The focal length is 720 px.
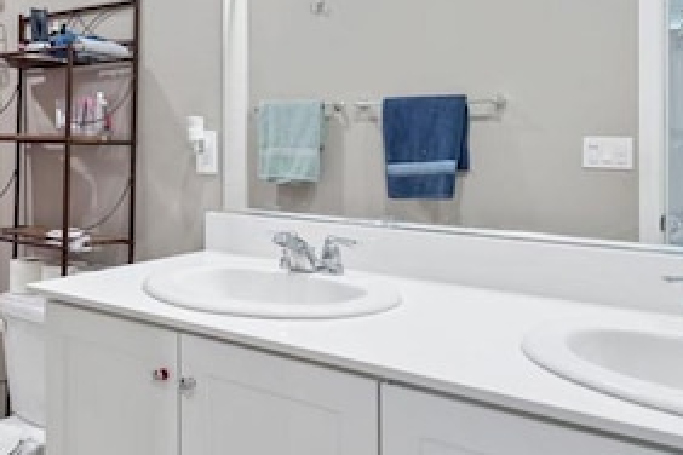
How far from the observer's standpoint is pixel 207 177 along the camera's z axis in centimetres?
201

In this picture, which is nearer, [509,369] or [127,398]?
[509,369]

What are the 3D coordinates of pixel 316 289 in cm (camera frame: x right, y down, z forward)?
(-7, 13, 167)

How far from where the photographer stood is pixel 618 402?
1.00 metres

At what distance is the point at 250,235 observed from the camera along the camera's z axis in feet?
6.34

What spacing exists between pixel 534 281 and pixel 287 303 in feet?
1.73

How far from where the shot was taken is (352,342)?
121 cm

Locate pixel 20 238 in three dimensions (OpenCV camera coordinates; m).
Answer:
(-1.00, 0.04, 2.14)

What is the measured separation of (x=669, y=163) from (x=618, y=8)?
0.31m

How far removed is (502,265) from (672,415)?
0.65 m

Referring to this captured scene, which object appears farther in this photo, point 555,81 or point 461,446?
point 555,81

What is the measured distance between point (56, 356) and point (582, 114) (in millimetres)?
1177

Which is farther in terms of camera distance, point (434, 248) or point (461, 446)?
point (434, 248)

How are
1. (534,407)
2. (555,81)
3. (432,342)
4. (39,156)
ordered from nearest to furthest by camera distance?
(534,407)
(432,342)
(555,81)
(39,156)

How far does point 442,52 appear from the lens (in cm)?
165

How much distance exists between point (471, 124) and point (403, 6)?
1.07 feet

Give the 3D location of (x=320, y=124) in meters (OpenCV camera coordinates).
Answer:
(-0.06, -0.26, 1.82)

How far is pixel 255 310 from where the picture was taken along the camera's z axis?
1327mm

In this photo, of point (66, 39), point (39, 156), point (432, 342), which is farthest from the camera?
point (39, 156)

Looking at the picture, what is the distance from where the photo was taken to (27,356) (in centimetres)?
201

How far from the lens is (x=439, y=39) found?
65.1 inches

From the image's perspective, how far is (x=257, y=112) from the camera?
1906mm

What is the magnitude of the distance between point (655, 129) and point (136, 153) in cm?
136
